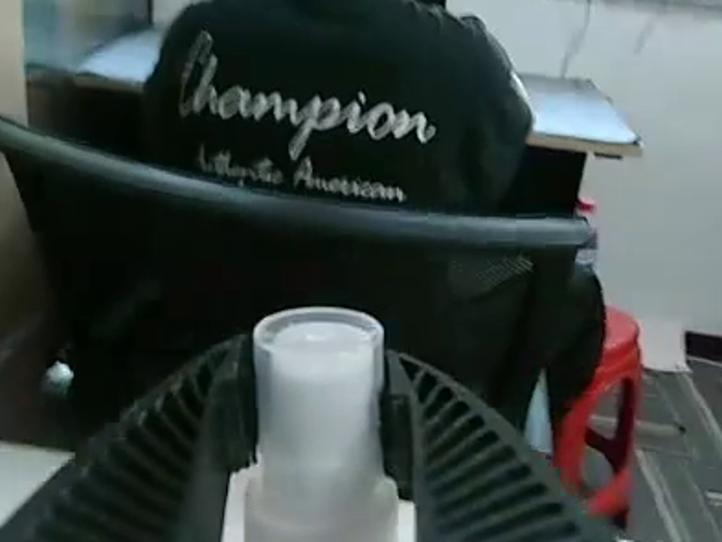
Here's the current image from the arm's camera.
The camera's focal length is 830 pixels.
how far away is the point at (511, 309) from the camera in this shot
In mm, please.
About 711 millimeters.

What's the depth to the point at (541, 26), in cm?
About 209.6 centimeters.

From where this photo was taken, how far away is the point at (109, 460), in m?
About 0.102 meters.

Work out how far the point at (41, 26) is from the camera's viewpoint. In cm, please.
About 155.4 centimeters.

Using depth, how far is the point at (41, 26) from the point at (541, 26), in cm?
About 120.8 centimeters.

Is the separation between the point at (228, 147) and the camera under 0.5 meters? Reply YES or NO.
NO.

